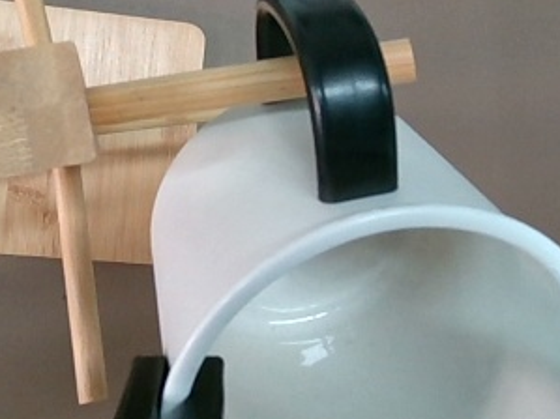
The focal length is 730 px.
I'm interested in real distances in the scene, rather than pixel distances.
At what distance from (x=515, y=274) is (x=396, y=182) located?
0.052m

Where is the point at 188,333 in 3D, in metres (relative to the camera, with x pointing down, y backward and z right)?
(0.024, -0.145, -0.018)

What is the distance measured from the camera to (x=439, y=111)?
20.58 inches

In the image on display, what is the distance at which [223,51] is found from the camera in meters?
0.482

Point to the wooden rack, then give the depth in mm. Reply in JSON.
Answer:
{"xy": [21, 120], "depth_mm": 142}

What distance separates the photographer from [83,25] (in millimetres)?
452

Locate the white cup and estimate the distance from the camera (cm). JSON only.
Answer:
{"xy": [368, 303], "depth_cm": 24.0}

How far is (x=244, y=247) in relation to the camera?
14.5 cm

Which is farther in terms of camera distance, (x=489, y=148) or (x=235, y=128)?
(x=489, y=148)

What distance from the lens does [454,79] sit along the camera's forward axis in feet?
1.719

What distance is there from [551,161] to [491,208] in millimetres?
434

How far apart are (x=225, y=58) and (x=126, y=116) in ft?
1.065

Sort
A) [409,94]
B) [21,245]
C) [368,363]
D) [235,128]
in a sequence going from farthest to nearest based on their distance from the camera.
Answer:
[409,94] → [21,245] → [368,363] → [235,128]

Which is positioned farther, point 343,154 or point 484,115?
point 484,115

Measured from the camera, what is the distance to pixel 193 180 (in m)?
0.187

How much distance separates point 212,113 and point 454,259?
0.278 feet

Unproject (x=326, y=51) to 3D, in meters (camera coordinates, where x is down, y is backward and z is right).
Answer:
(-0.031, -0.140, 0.009)

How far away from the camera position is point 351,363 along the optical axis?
226 millimetres

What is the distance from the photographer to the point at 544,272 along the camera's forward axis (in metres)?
0.161
